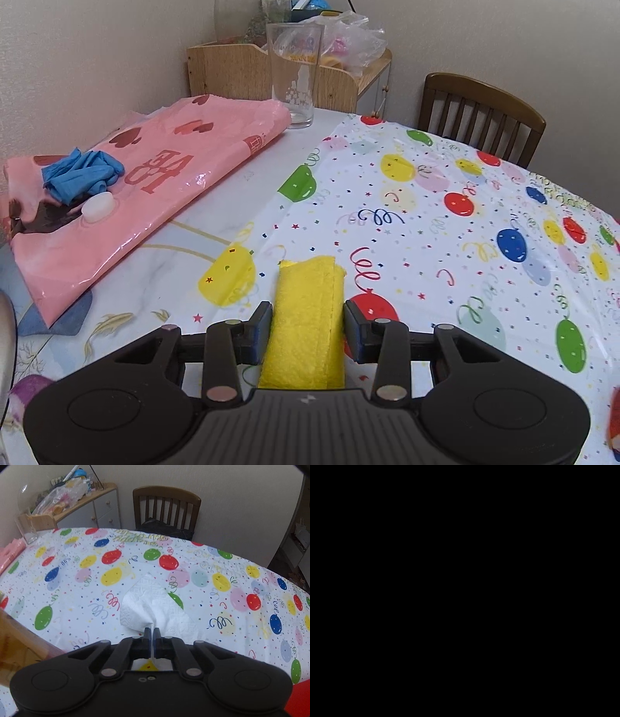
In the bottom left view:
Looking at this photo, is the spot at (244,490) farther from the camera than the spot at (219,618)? Yes.
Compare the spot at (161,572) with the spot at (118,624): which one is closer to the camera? The spot at (118,624).
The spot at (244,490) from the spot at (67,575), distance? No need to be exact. 99 cm.
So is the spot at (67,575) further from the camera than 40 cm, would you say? No.
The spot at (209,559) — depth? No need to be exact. 29 cm.
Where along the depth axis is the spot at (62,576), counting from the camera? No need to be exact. 26 cm.
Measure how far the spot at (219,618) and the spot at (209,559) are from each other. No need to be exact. 14 cm.
